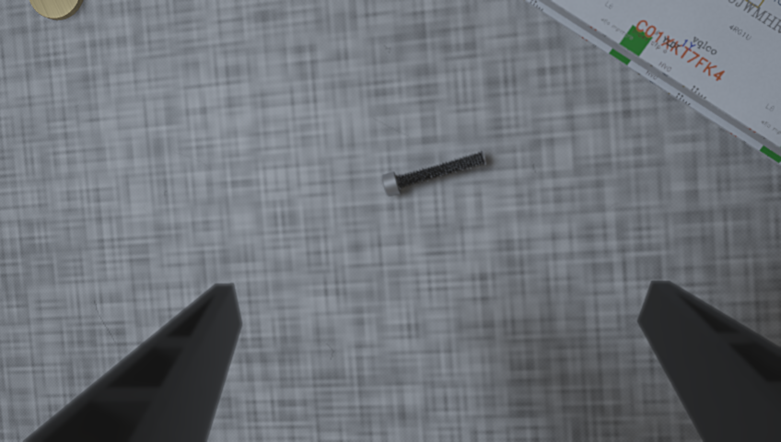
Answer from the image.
Operator: fingertips—the bolt distance? I need it in inches. Just the number.
Robot: 3.0
Operator: How far does the TCP still need to travel forward to reach the level of the point at (284, 235)? I need it in inches. Just the number.
Robot: 3.0
Operator: To point the jaws dead-on at the point at (745, 75), how much should they move horizontally and vertically in the gripper's frame? I need it in inches.
Robot: 3.7 to the right; 0.8 up
